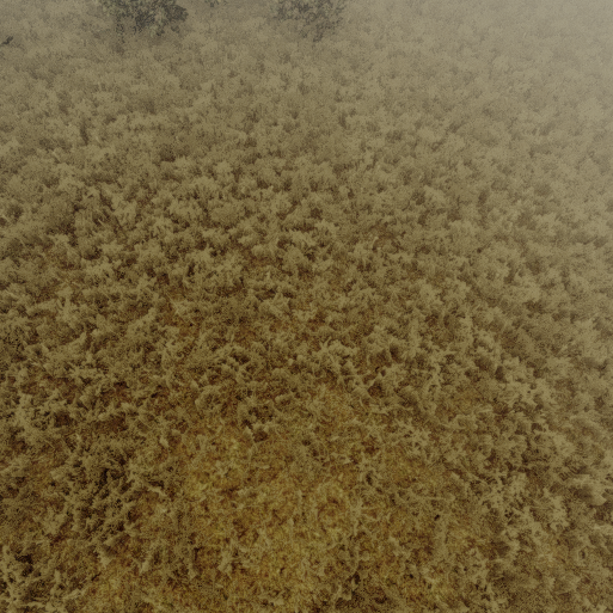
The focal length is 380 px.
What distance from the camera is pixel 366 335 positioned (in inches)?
308

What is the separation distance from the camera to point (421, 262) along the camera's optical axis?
28.1 ft

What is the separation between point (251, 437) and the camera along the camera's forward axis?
6.45 meters

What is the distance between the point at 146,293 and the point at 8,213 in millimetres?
4077

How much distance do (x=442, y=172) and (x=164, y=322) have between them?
26.4 ft

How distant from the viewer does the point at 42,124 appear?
30.3 feet

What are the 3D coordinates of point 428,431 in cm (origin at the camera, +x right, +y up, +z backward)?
(206, -212, -684)

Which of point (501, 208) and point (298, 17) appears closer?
point (501, 208)

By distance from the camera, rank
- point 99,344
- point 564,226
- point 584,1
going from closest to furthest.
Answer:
point 99,344
point 564,226
point 584,1

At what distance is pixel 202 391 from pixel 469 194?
7.87m

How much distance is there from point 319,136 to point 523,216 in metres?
5.84

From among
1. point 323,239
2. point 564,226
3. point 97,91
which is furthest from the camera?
point 97,91

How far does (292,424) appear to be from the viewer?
22.4 feet

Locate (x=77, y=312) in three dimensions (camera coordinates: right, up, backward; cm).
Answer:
(-437, -10, -706)

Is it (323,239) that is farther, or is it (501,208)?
(501,208)

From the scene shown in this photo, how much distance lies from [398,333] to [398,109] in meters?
7.64

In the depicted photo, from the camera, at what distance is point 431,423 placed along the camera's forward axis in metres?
7.11

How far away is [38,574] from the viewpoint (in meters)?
5.43

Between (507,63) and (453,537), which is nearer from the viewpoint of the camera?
(453,537)

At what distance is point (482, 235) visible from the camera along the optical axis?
9.22 metres

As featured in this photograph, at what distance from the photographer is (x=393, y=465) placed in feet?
22.0

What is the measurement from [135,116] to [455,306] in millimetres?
9563

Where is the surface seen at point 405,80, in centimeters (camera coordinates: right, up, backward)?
(318, 731, -1202)
